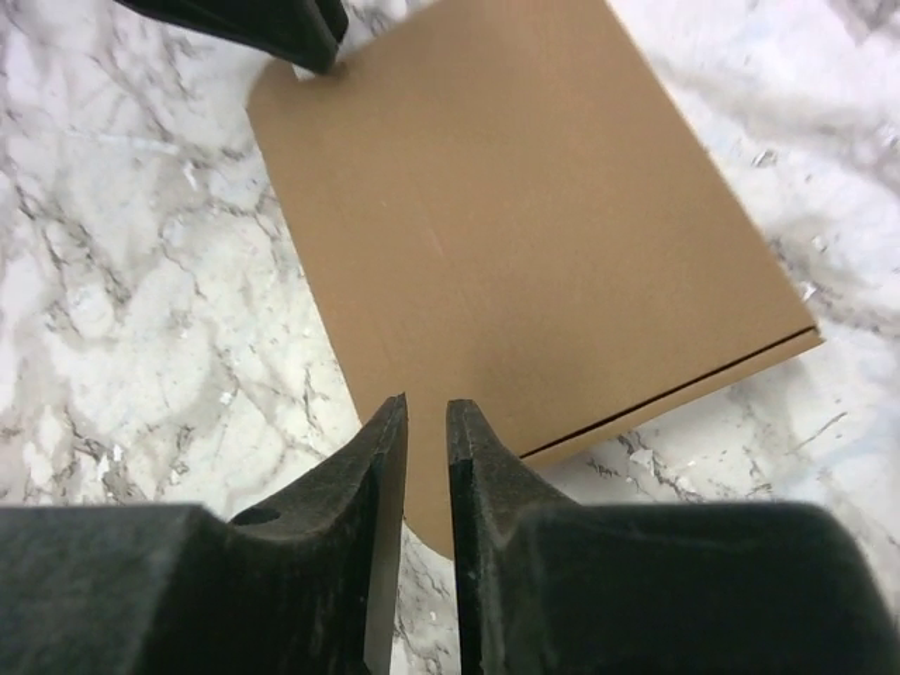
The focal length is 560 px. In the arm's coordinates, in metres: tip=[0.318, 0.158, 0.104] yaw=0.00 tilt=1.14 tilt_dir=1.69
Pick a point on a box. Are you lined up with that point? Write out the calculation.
Box: pixel (523, 239)
Where the gripper would land if lowered straight down: (487, 433)
Gap right in the image ≈ 0.023 m
Gap up in the image ≈ 0.070 m
Image right, in the arm's axes = (cos(yaw), sin(yaw)) = (cos(0.00), sin(0.00)) = (1.000, 0.000)
Image up, in the arm's axes = (-sin(yaw), cos(yaw)) = (0.000, 1.000)
Move = gap right × image right + gap up × image up = 0.023 × (1.000, 0.000) + 0.070 × (0.000, 1.000) = (0.023, 0.070) m
Target = tip + move = (0.318, 0.158) + (0.023, 0.070) = (0.341, 0.228) m
Distance to move = √(0.023² + 0.070²) = 0.074 m
Lined up (within 0.02 m)? 0.074 ≥ 0.02, so no
